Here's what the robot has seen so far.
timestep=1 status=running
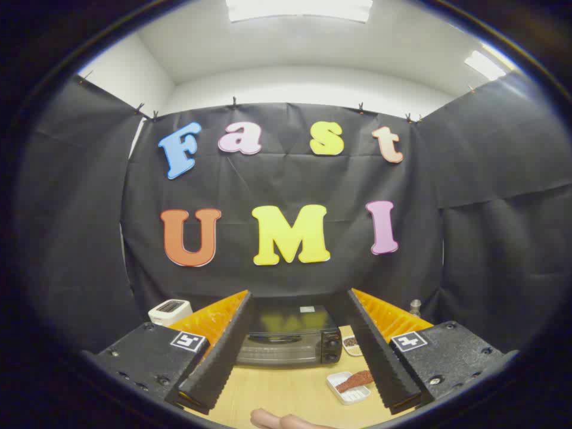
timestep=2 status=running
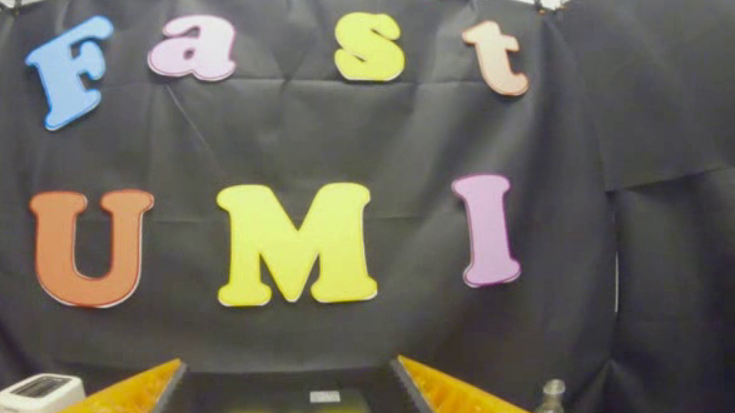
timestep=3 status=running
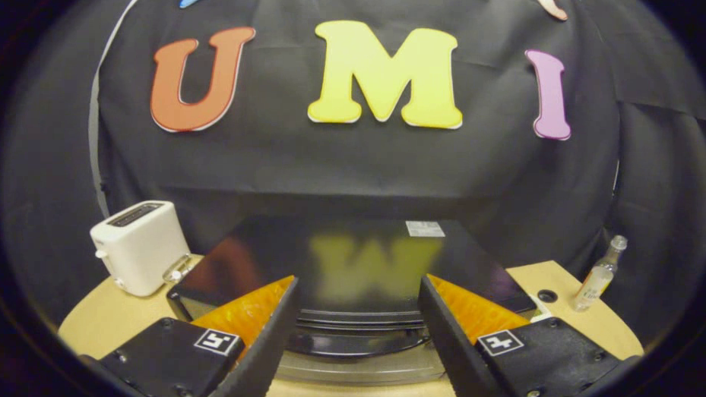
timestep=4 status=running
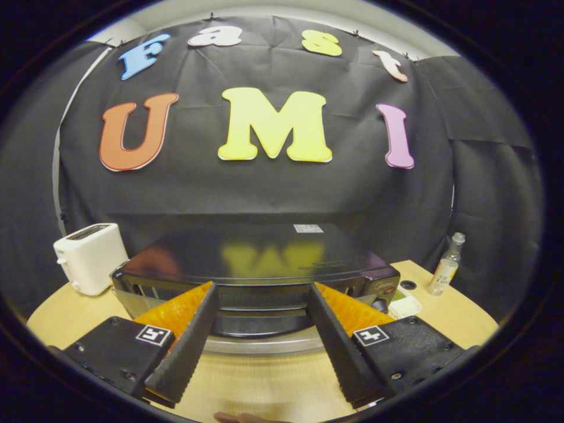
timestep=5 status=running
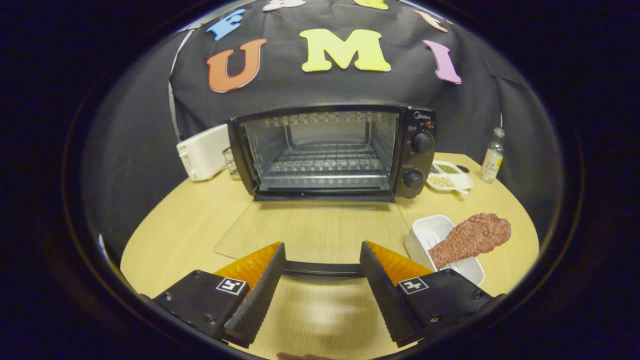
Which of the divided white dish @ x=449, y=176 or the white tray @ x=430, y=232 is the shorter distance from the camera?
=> white tray
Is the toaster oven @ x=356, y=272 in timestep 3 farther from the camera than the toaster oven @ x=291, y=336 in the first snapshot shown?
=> No.
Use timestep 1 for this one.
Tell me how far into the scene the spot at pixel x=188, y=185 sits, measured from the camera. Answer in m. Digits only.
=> 0.87
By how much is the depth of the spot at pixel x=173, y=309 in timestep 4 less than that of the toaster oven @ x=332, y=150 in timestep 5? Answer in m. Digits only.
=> 0.34
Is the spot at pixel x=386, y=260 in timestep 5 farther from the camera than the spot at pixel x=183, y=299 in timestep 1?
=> No.
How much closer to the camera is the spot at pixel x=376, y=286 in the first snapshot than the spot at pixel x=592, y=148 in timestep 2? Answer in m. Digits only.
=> 0.25
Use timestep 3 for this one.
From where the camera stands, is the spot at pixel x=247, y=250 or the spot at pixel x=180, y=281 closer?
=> spot at pixel x=180, y=281
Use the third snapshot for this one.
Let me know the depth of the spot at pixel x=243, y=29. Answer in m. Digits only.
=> 0.41
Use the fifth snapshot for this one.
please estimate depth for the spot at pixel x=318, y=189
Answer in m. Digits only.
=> 0.29
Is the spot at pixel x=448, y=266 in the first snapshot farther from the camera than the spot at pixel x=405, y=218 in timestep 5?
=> Yes.
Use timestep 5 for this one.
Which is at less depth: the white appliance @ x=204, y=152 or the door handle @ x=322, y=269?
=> door handle
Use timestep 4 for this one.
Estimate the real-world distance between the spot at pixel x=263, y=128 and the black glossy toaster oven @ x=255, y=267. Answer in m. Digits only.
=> 0.48
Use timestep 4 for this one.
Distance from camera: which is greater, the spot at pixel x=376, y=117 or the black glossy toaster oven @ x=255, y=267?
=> spot at pixel x=376, y=117
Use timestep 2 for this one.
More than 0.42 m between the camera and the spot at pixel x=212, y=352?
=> Yes.
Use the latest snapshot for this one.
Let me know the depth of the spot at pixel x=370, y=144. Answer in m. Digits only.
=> 0.42
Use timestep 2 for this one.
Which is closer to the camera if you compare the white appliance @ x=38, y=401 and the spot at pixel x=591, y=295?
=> white appliance @ x=38, y=401
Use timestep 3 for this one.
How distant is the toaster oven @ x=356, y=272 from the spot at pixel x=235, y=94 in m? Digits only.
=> 0.50
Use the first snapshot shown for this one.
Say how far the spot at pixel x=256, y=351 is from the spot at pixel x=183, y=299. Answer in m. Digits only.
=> 0.48
